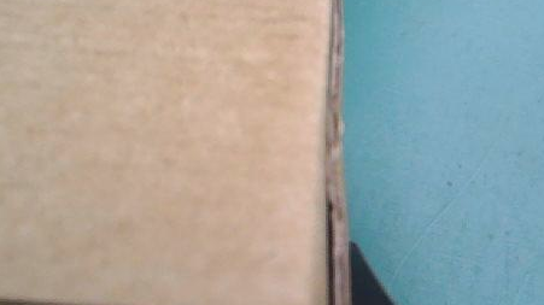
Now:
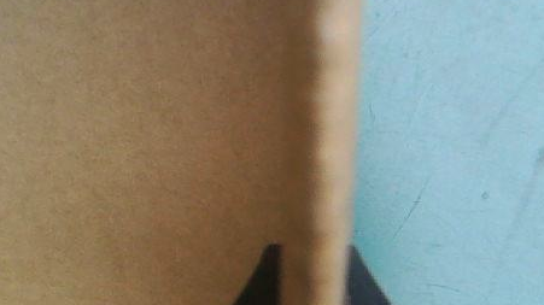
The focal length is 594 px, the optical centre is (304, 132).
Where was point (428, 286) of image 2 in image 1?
out of view
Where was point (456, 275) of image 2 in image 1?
out of view
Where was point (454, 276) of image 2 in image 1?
out of view
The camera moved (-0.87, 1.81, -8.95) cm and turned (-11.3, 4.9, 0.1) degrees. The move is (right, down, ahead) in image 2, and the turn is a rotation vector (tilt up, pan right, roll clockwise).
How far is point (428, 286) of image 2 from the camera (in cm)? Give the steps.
Same point in image 1: out of view, so can't triangulate
Depth ≈ 32.7 cm
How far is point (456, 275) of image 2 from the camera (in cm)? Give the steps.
Same point in image 1: out of view, so can't triangulate
Depth ≈ 32.7 cm
